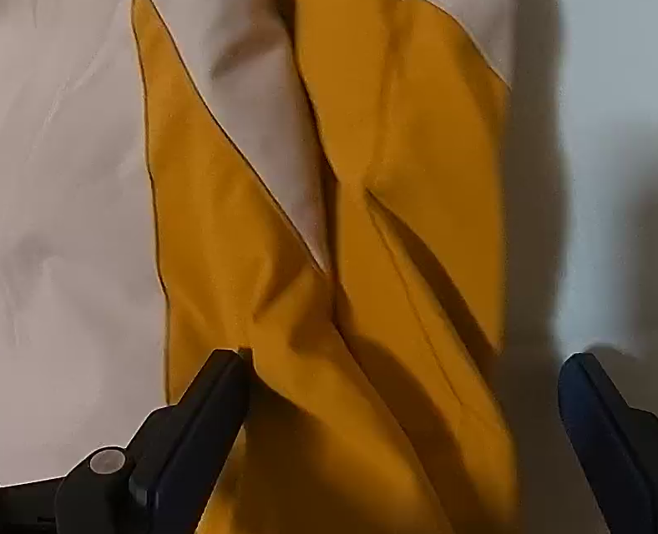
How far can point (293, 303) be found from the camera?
108mm

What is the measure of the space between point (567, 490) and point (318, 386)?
66 mm

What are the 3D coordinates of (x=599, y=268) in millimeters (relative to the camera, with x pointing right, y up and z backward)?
(59, -1, -102)

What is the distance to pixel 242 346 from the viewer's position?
0.112 meters

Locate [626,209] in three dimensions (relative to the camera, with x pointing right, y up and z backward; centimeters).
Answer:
(6.4, 1.2, -9.8)

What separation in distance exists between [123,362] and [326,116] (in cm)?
9.9

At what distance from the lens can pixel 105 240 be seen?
0.490ft

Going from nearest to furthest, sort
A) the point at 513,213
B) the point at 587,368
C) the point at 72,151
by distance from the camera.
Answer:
the point at 587,368
the point at 513,213
the point at 72,151

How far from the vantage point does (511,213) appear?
0.368 feet

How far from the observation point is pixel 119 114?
0.471ft

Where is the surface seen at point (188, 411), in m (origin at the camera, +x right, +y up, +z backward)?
(-0.027, -0.028, -0.093)

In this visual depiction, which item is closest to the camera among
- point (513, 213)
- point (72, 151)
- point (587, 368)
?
point (587, 368)

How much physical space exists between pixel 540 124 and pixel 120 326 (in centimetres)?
13.1

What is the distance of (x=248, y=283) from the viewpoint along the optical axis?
0.111m

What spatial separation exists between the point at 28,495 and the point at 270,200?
0.079 metres

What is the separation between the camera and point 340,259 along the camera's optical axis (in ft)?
0.367

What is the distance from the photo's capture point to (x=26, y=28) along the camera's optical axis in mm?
163

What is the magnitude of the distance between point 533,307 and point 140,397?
116 millimetres

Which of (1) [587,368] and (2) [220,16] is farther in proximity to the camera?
(2) [220,16]

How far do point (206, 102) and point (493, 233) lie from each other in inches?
2.86

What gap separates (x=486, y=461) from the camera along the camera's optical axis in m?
0.095

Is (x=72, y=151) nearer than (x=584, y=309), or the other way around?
(x=584, y=309)

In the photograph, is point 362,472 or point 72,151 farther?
point 72,151
